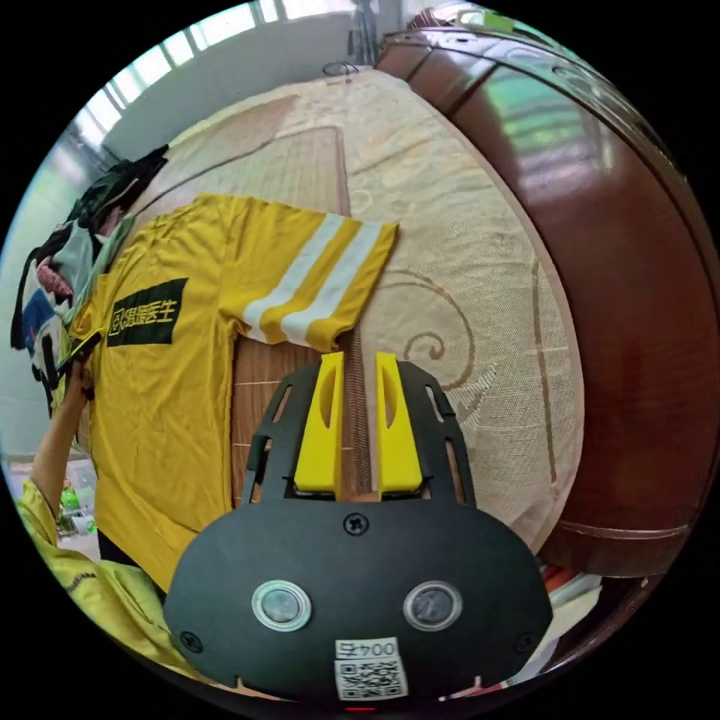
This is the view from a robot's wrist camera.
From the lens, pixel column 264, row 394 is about 10.4 in away.
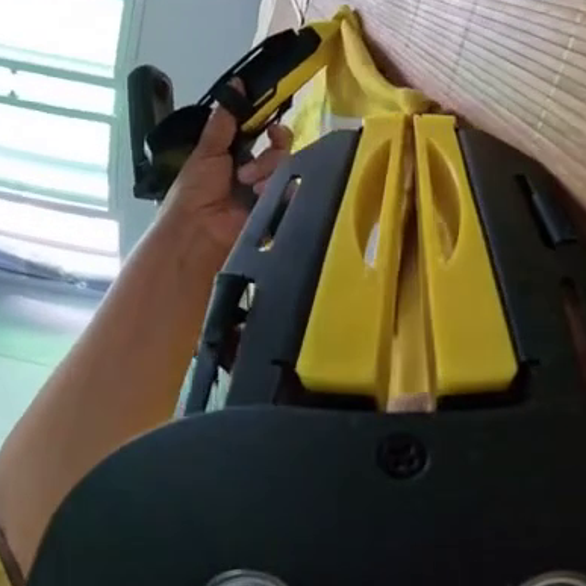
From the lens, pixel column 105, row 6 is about 85.3 in away.
